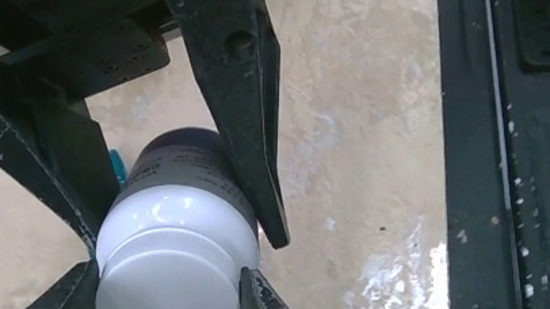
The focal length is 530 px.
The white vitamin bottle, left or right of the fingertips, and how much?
Right 3 mm
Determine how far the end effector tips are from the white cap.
11 mm
